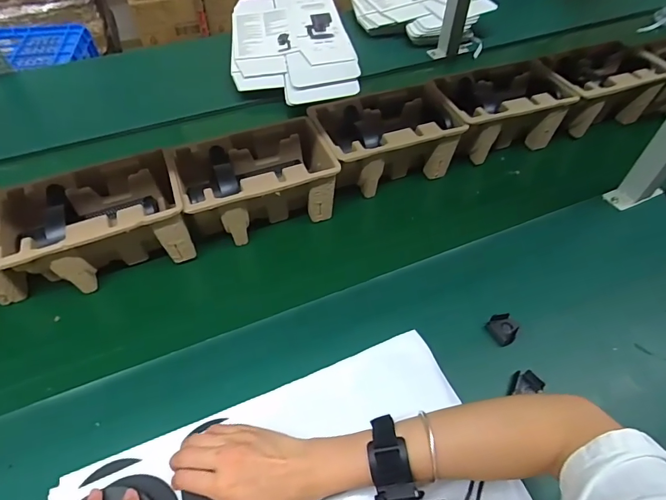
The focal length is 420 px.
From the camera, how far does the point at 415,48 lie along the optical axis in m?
1.044

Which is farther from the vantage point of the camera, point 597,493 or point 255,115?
point 255,115

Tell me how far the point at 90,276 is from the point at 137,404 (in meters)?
0.195

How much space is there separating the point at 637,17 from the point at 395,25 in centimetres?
71.0

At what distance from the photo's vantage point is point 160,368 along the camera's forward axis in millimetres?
505

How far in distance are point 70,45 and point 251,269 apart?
1.072 m

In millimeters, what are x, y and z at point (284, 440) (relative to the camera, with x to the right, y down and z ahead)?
(-46, 179, 392)

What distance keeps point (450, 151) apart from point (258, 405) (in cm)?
49.6

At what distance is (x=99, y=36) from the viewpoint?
160.2 centimetres

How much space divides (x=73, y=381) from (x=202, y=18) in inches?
59.60

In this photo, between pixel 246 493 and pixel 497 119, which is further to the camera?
pixel 497 119

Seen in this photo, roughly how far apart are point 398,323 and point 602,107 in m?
0.558

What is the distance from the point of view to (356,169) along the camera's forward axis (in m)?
0.649

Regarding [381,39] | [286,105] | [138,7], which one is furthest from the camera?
[138,7]

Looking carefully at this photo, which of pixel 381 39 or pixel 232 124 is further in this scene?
pixel 381 39

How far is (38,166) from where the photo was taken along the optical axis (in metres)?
0.808

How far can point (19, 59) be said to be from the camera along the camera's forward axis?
120.2cm

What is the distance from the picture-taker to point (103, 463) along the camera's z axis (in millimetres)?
432

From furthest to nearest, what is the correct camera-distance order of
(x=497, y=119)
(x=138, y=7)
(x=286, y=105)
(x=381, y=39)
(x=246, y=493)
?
(x=138, y=7)
(x=381, y=39)
(x=286, y=105)
(x=497, y=119)
(x=246, y=493)

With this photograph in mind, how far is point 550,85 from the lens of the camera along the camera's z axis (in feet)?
2.456

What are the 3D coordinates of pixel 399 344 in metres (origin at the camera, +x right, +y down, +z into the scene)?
(0.079, 0.112, 0.495)

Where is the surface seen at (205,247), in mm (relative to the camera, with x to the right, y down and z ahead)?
(-202, -4, 662)

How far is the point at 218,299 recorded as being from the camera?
0.685 metres
